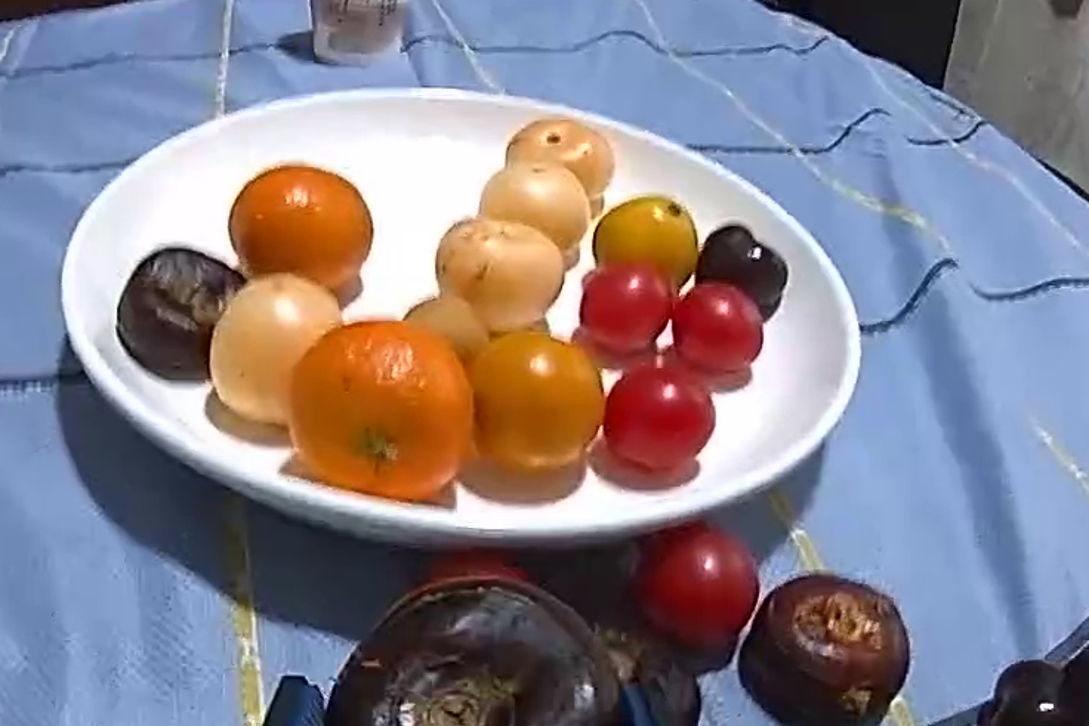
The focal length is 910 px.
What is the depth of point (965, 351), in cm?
30.5
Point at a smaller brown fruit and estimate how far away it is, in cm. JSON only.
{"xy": [823, 655], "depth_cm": 19.9}
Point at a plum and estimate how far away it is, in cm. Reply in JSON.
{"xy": [1036, 723], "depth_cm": 18.4}
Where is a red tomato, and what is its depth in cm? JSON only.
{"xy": [696, 583], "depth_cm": 20.7}
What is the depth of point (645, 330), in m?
0.279
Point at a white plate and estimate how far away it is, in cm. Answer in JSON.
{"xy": [804, 407], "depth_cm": 25.4}
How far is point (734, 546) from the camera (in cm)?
21.5
